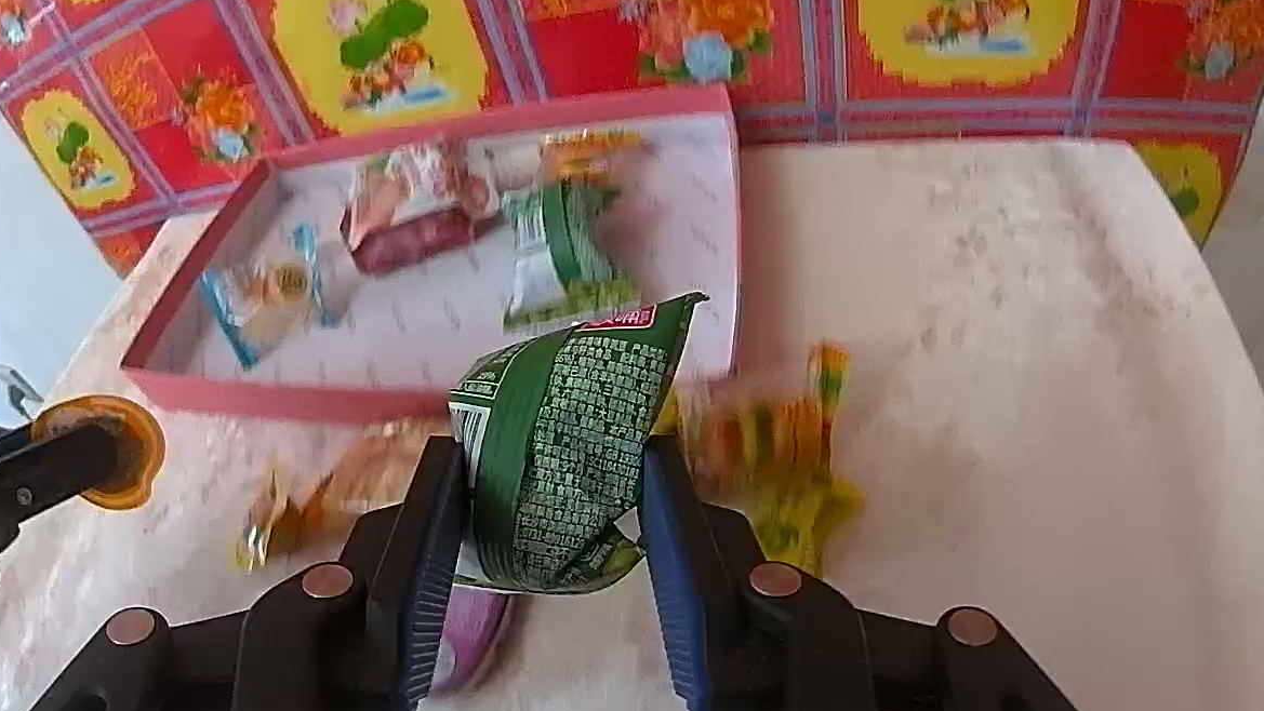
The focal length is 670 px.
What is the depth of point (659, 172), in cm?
31.2
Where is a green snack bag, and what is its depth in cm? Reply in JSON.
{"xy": [563, 277], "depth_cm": 24.9}
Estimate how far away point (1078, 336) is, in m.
0.185
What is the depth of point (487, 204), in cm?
30.9
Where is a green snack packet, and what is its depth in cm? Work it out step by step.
Pixel: (551, 418)
Edges: (517, 590), (583, 324)
Size in the image = sqrt((583 - 517)**2 + (590 - 324)**2) = 274 px
Physical size ~ 5.1 cm
Distance = focal length * physical size / size in the image = 670 * 5.1 / 274 = 12.5 cm
